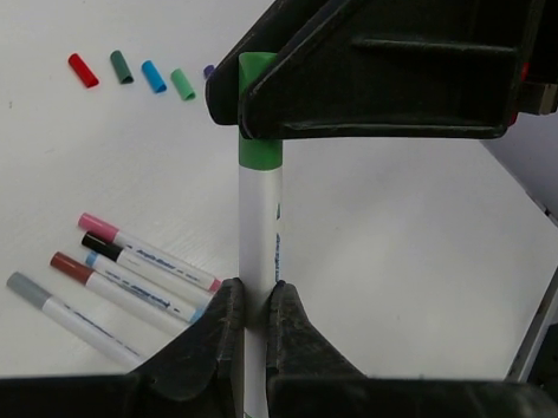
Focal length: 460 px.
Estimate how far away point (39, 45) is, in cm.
40.6
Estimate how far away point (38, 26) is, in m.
0.41
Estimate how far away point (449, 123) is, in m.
0.14
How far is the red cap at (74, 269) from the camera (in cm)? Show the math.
True size ≈ 2.9 cm
Opposite edges: (54, 257), (88, 277)
Size in the image = √((88 - 54)² + (277 - 257)²) = 39 px
Depth = focal length · true size / size in the image = 460 · 2.9 / 39 = 34.2 cm
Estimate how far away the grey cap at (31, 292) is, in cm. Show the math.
True size ≈ 3.1 cm
Opposite edges: (9, 277), (45, 301)
Size in the image = √((45 - 9)² + (301 - 277)²) = 43 px
Depth = focal length · true size / size in the image = 460 · 3.1 / 43 = 33.2 cm
